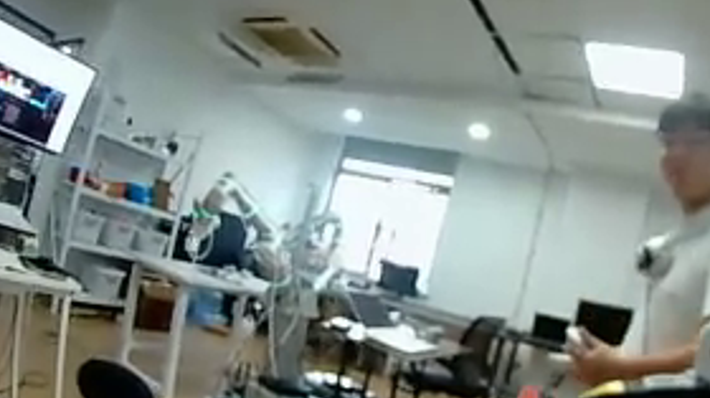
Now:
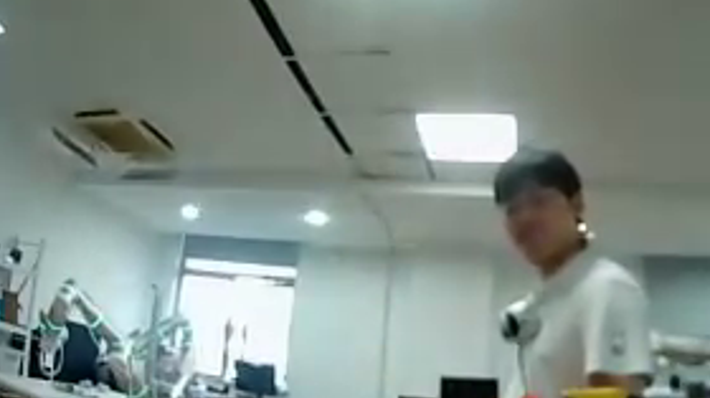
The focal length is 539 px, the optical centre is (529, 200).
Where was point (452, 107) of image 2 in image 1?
[622, 40]
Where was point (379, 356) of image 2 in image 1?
[522, 270]
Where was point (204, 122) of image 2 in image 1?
[374, 34]
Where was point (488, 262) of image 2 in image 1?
[643, 191]
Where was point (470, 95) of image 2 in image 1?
[641, 31]
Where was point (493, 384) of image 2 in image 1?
[627, 313]
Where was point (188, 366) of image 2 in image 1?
[335, 260]
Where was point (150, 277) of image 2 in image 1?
[307, 174]
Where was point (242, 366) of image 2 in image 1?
[386, 266]
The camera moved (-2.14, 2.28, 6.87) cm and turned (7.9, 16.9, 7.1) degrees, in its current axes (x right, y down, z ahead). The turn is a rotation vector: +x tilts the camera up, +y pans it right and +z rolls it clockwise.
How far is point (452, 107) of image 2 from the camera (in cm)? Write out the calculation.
Same point in image 1: (622, 40)
Lens distortion: too large to triangulate
Estimated depth ≈ 303.3 cm
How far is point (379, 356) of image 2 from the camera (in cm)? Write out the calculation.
Same point in image 1: (522, 270)
Lens distortion: too large to triangulate
Estimated depth ≈ 489.3 cm
